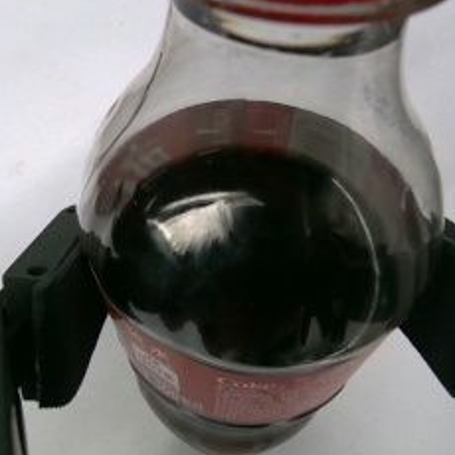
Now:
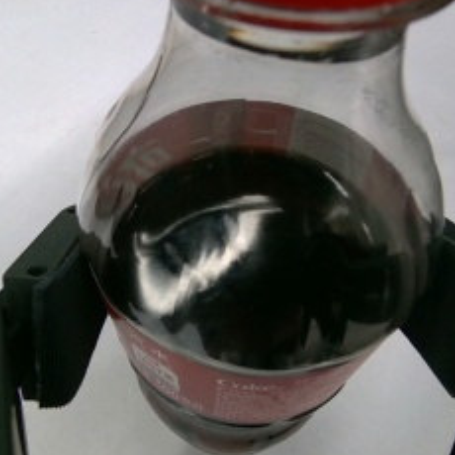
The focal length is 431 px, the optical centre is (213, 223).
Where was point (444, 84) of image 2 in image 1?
out of view
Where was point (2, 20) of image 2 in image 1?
[29, 9]
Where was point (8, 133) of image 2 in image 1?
[33, 122]
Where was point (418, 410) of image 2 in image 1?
out of view
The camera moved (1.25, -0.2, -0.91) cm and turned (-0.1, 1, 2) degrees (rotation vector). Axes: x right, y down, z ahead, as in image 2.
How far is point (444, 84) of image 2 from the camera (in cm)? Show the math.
Same point in image 1: out of view, so can't triangulate
Depth: about 32.0 cm
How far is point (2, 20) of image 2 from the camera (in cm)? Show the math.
Same point in image 1: (29, 9)
Lens distortion: small
With the camera's turn undone = (29, 9) rotated by (0.1, -1, -2) degrees = (12, 13)
Parallax in x = 12 - 2 = 10 px
Pixels from centre = 12 - 213 = -201 px
Depth = (focal length * move right - pixels from centre * move ahead) / parallax = (431 * 1.25 - (-201) * (-0.91)) / 10 = (538.75 - 182.91) / 10 = 355.84 / 10 = 35.6 cm
